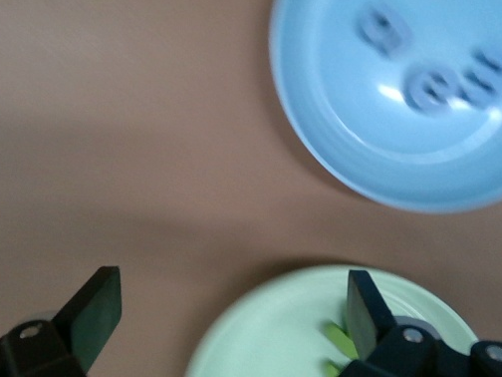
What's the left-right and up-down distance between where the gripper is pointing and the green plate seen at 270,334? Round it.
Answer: 0.02 m to the right, then 0.07 m down.
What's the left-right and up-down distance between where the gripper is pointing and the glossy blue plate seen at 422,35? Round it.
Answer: 0.12 m to the right, then 0.12 m up.
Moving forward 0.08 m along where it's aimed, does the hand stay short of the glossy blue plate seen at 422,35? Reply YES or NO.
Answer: YES.
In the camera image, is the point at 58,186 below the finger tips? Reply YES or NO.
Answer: NO.
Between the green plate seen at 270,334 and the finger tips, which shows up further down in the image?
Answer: The green plate seen at 270,334.
